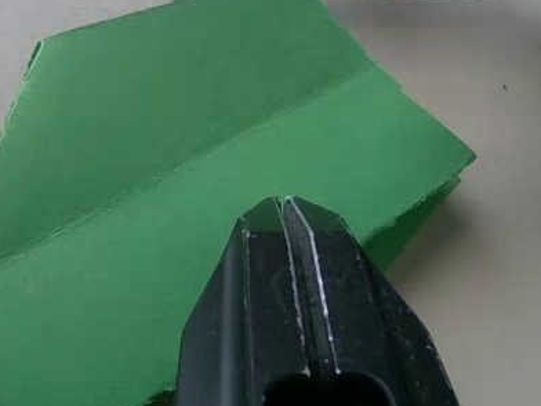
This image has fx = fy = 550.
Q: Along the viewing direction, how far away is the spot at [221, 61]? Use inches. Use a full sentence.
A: The depth of the spot at [221, 61] is 5.2 inches.
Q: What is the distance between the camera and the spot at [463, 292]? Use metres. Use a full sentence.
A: Looking through the camera, the spot at [463, 292] is about 0.125 metres away.
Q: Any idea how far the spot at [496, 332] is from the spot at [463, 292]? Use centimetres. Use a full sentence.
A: As the crow flies, the spot at [496, 332] to the spot at [463, 292] is 1.1 centimetres.
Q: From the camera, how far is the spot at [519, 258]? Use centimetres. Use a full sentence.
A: The spot at [519, 258] appears at a camera distance of 13.4 centimetres.
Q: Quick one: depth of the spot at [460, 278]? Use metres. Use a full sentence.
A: Along the camera's viewing axis, the spot at [460, 278] is 0.127 metres out.
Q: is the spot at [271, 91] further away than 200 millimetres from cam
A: no
